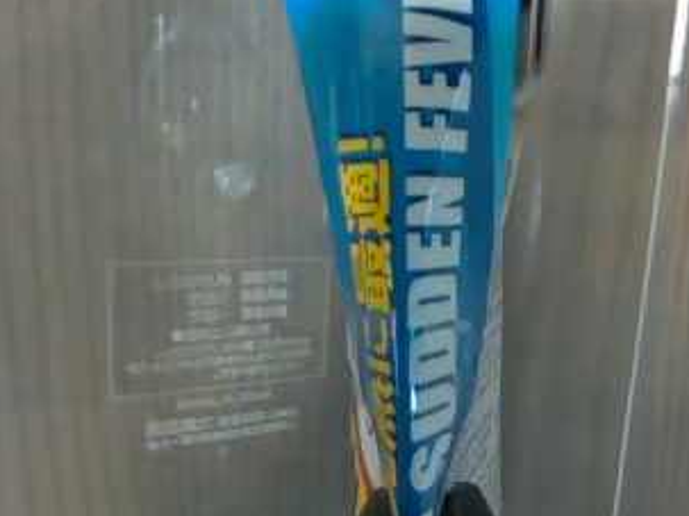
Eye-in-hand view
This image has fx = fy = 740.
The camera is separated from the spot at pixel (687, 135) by 215mm.
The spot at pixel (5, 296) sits 151mm from the camera.
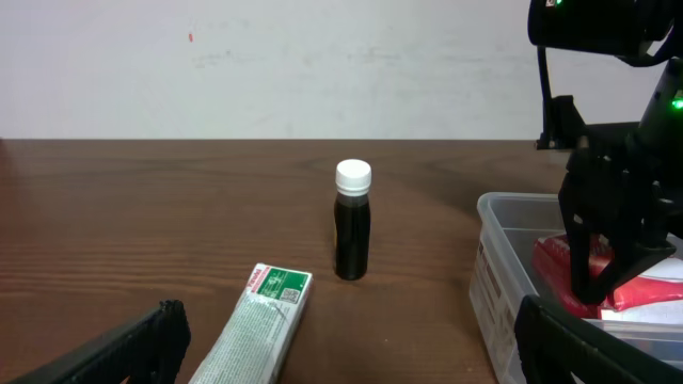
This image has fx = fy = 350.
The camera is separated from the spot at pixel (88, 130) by 597mm.
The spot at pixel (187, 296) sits 315mm from the camera.
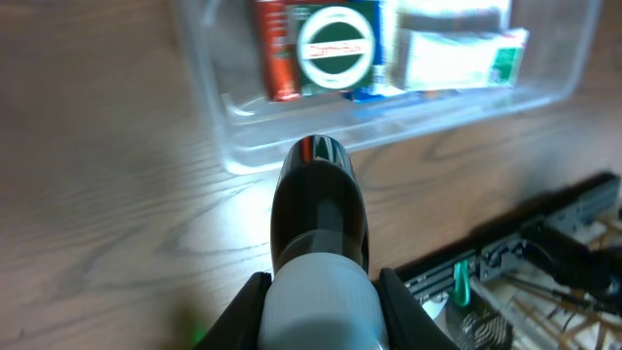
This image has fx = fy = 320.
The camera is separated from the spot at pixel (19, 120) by 232mm.
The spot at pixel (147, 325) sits 334mm from the camera.
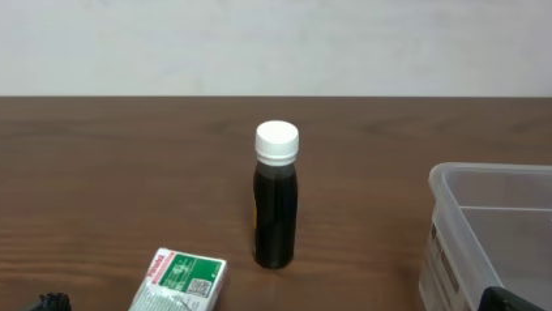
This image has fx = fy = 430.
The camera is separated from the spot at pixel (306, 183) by 435mm.
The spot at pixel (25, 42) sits 562mm from the camera.
